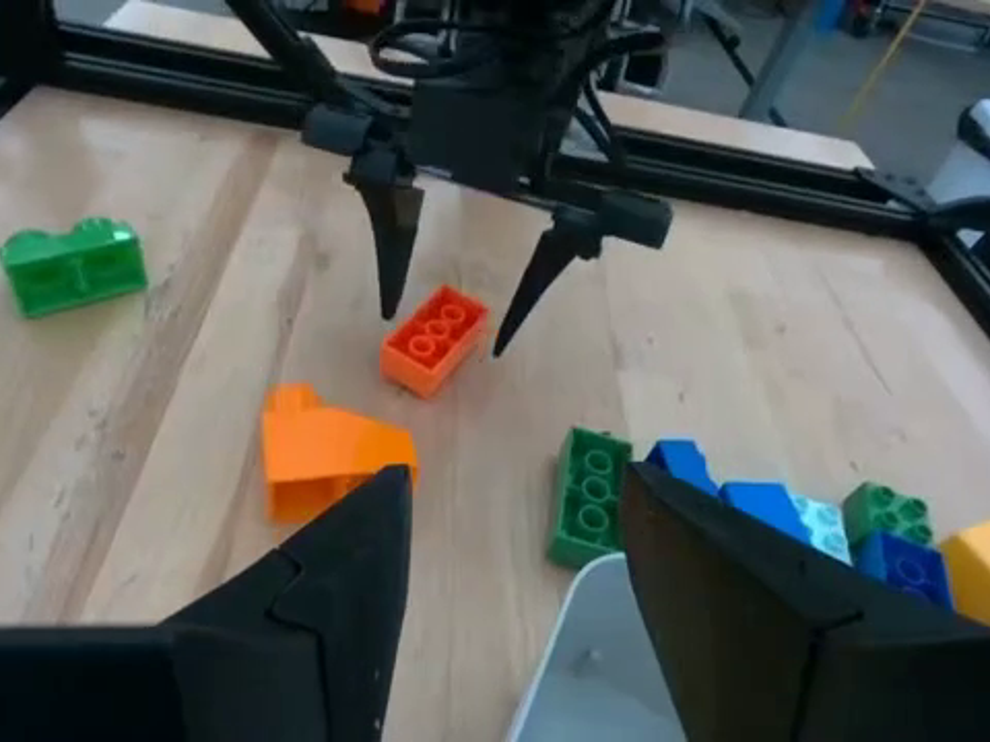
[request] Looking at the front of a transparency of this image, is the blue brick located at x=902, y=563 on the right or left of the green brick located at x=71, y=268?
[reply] Right.
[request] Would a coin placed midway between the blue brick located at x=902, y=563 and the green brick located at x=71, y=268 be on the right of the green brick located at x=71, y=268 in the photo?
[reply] Yes.
